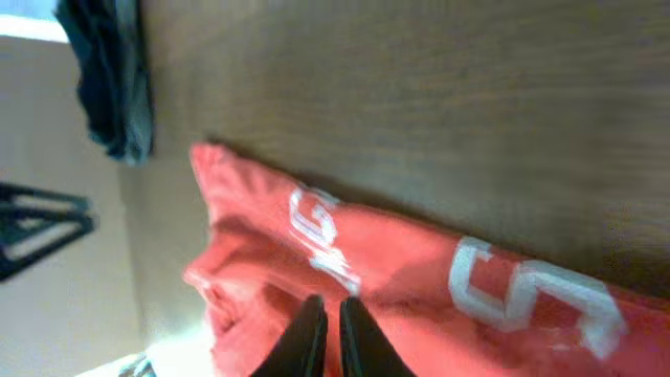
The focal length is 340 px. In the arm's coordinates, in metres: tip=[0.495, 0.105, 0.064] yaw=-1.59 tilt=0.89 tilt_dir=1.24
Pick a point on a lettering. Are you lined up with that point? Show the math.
Lettering: pixel (523, 293)
Spot straight below the gripper: (451, 258)
Offset right in the picture ≈ 0.027 m
Offset up in the picture ≈ -0.003 m
Picture right, in the arm's axes = (cos(yaw), sin(yaw)) = (cos(-1.59), sin(-1.59)) = (-0.019, -1.000)
Picture up, in the arm's axes = (-sin(yaw), cos(yaw)) = (1.000, -0.019)
Move = offset right × picture right + offset up × picture up = 0.027 × (-0.019, -1.000) + (-0.003) × (1.000, -0.019) = (-0.004, -0.027) m
New position = tip + move = (0.495, 0.105) + (-0.004, -0.027) = (0.491, 0.078) m
Distance to move = √((-0.004)² + (-0.027)²) = 0.027 m
Lined up (within 0.02 m)? 0.027 ≥ 0.02, so no
